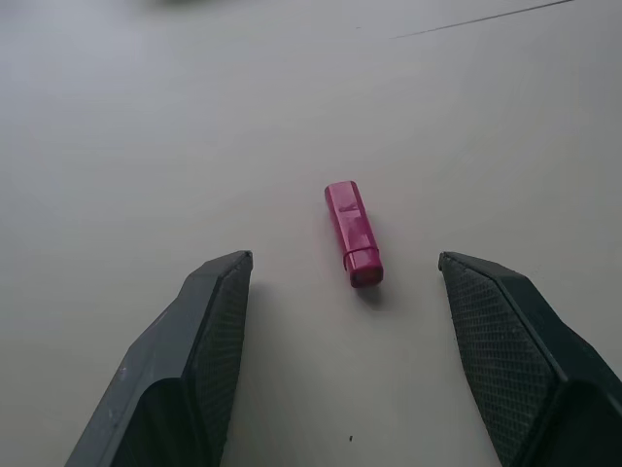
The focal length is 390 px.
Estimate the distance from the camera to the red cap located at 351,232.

approximately 10 centimeters

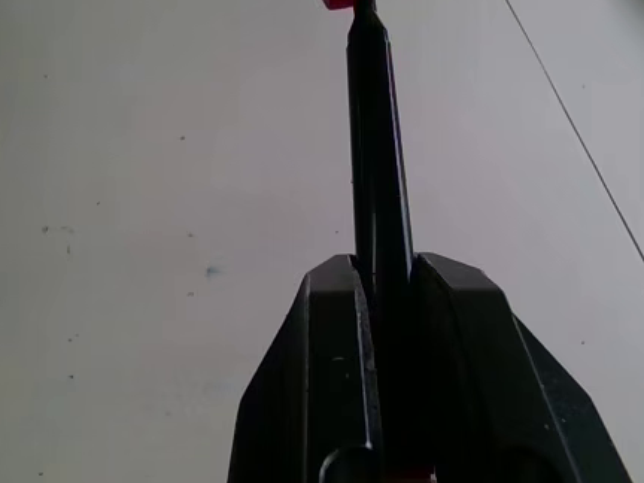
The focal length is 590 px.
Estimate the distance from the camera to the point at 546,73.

approximately 32 centimeters

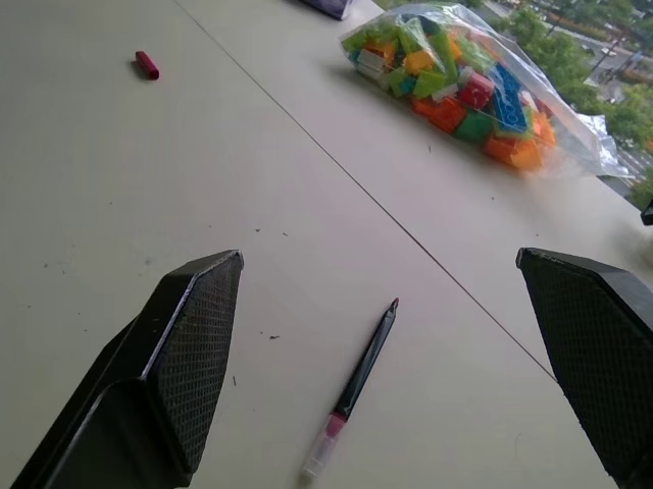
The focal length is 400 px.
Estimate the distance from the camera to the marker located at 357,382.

approximately 23 centimeters

